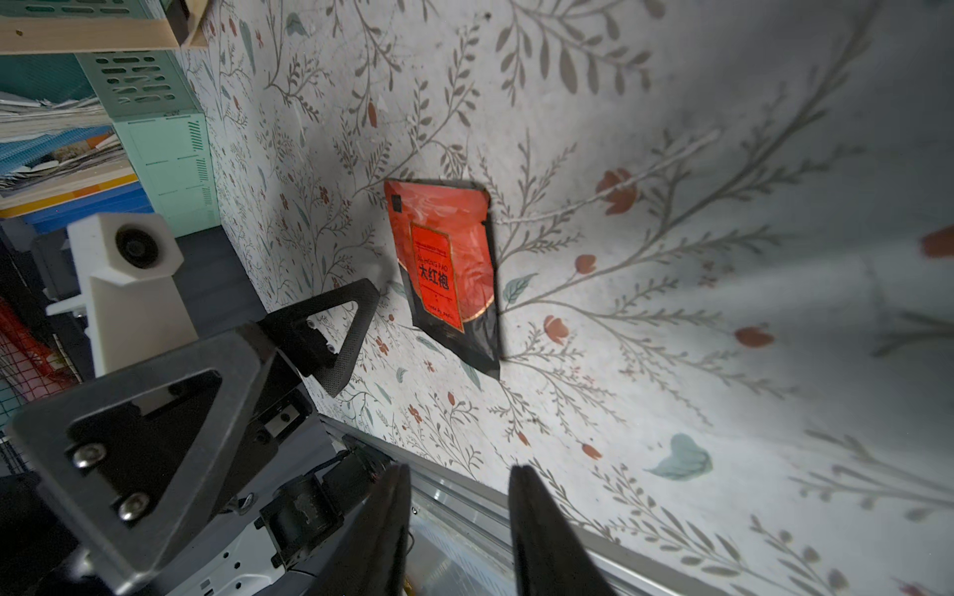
**Question:** In the real world, how long is the red-orange label located at [432, 243]?
1) 4.9 cm
2) 3.3 cm
3) 7.3 cm
**Answer:** 1) 4.9 cm

